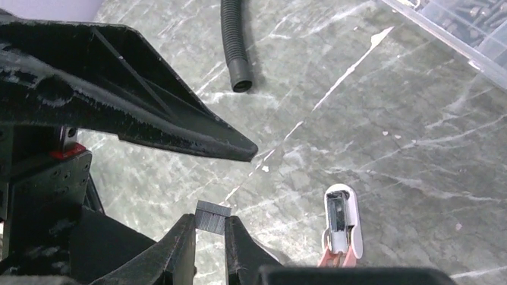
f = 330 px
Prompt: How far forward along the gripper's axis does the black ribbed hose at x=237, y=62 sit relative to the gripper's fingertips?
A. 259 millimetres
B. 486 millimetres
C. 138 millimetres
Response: A

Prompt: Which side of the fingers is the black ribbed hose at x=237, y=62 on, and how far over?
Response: Right by 20 millimetres.

